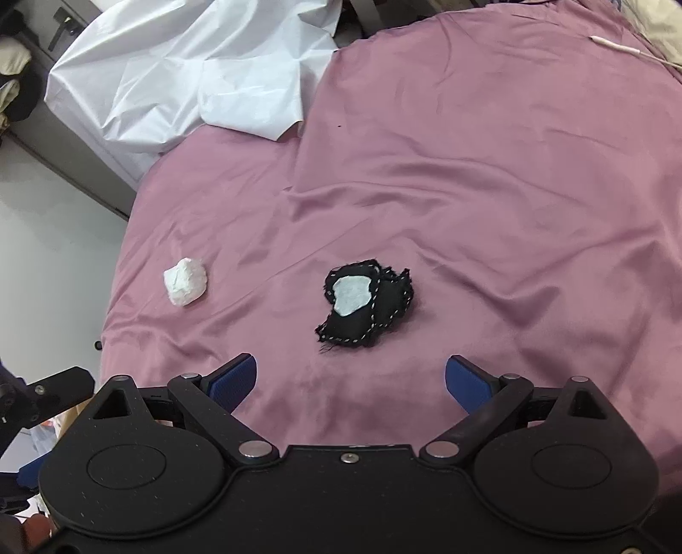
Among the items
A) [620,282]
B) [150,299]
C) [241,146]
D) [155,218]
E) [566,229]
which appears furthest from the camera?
[155,218]

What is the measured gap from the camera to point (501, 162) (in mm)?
197

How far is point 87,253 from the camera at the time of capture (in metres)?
1.066

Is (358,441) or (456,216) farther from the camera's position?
(456,216)

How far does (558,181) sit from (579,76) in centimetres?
15.9

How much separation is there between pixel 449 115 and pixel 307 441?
272mm

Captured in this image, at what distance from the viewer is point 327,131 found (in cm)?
28.9

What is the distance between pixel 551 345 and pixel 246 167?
0.339m

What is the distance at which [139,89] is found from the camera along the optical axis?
43.1 cm

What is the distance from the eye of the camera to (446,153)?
0.220 metres

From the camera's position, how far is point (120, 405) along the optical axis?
0.071m

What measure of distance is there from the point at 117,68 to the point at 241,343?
65.6 cm

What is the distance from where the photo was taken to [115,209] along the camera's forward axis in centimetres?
123.8

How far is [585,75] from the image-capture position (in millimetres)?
197

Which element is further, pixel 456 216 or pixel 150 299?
pixel 150 299

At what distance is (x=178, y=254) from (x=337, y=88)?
263 mm

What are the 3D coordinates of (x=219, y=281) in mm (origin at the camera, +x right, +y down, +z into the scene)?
(-123, 0, 285)

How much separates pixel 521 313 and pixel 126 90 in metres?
0.718

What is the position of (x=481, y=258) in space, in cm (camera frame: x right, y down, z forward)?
(7.8, -1.3, 17.5)

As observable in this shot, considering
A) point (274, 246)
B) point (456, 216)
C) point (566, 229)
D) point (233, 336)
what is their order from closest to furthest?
point (566, 229), point (456, 216), point (233, 336), point (274, 246)

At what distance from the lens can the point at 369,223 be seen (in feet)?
0.751

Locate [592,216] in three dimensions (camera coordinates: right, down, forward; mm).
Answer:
(150, -40, 151)

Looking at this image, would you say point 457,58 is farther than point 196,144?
No
